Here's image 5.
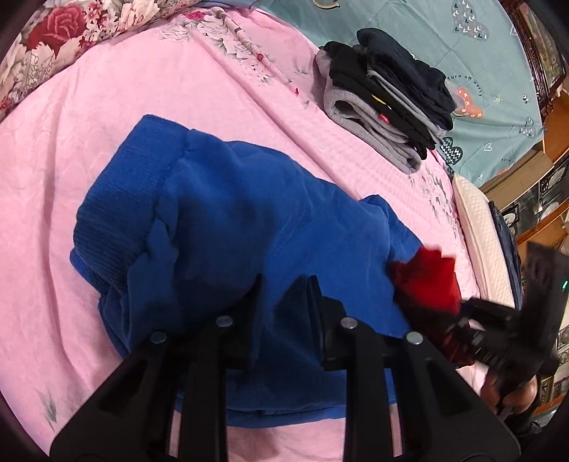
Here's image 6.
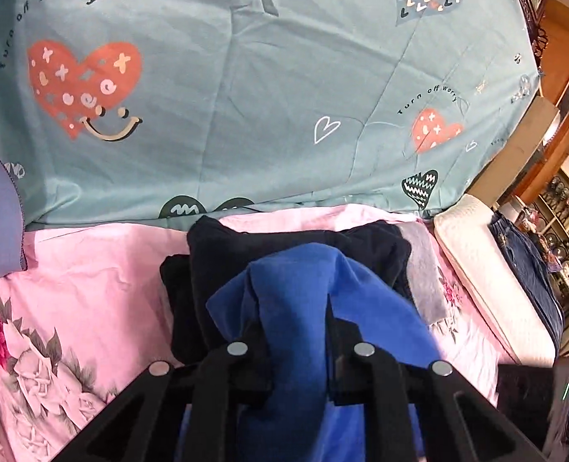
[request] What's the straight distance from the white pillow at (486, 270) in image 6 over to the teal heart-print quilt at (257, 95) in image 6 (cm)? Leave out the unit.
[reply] 69.5
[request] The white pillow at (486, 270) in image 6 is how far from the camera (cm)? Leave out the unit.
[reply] 53.6
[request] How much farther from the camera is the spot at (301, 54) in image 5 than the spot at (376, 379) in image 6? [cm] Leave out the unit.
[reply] 28.2
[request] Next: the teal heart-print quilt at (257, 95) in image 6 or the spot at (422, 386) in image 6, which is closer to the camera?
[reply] spot at (422, 386) in image 6
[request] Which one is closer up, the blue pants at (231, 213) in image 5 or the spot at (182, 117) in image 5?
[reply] blue pants at (231, 213) in image 5
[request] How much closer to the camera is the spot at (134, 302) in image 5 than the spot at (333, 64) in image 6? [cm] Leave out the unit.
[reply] 20.8
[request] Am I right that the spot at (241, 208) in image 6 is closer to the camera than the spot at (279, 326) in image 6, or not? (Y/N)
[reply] N
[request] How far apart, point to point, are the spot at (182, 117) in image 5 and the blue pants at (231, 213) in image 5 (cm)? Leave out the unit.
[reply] 13.5
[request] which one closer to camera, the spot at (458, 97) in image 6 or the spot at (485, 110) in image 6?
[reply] spot at (458, 97) in image 6
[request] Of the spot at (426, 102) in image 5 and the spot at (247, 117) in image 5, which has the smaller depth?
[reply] spot at (247, 117) in image 5
